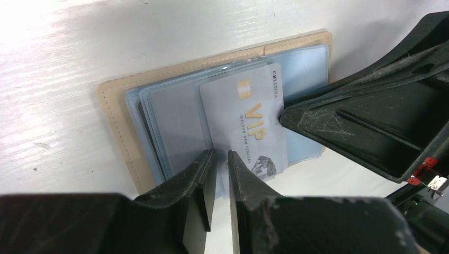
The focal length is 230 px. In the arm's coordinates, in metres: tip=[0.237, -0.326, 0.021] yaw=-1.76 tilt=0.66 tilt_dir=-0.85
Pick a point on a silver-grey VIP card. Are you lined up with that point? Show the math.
Silver-grey VIP card: pixel (242, 97)
Where the gripper would land, going straight down: (220, 155)
Offset right in the image ≈ 0.015 m
Offset up in the image ≈ 0.038 m
Image right, in the arm's axes = (cos(yaw), sin(yaw)) = (cos(-1.76), sin(-1.76)) = (-0.188, -0.982)
Image up, in the arm's axes = (-sin(yaw), cos(yaw)) = (0.982, -0.188)
Move = offset right · image right + offset up · image up = 0.015 · (-0.188, -0.982) + 0.038 · (0.982, -0.188) = (0.034, -0.022) m
Target = tip + move = (0.237, -0.326) + (0.034, -0.022) = (0.271, -0.348) m
Length of the move = √(0.034² + (-0.022)²) = 0.040 m
Lined up (within 0.02 m)? 0.040 ≥ 0.02, so no
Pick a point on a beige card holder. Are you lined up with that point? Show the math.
Beige card holder: pixel (111, 90)
Where the gripper would land, going straight down: (220, 155)
Offset right in the image ≈ -0.056 m
Offset up in the image ≈ 0.046 m
Image right, in the arm's axes = (cos(yaw), sin(yaw)) = (cos(-1.76), sin(-1.76)) = (-0.188, -0.982)
Image up, in the arm's axes = (-sin(yaw), cos(yaw)) = (0.982, -0.188)
Move = offset right · image right + offset up · image up = -0.056 · (-0.188, -0.982) + 0.046 · (0.982, -0.188) = (0.056, 0.046) m
Target = tip + move = (0.237, -0.326) + (0.056, 0.046) = (0.293, -0.280) m
Length of the move = √(0.056² + 0.046²) = 0.072 m
Lined up (within 0.02 m)? 0.072 ≥ 0.02, so no
